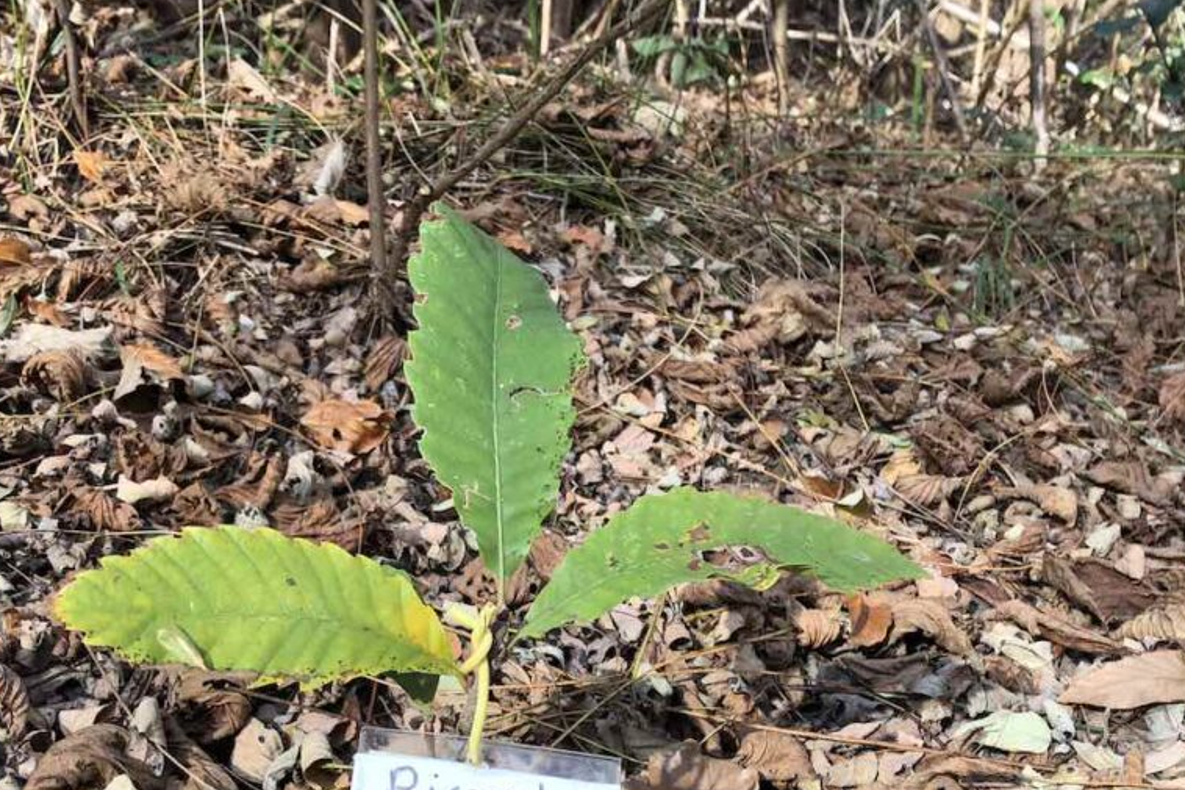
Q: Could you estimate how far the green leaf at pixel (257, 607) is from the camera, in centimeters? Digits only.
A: 51.3
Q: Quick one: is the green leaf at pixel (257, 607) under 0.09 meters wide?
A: Yep
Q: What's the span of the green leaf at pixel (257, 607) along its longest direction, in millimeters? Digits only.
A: 128
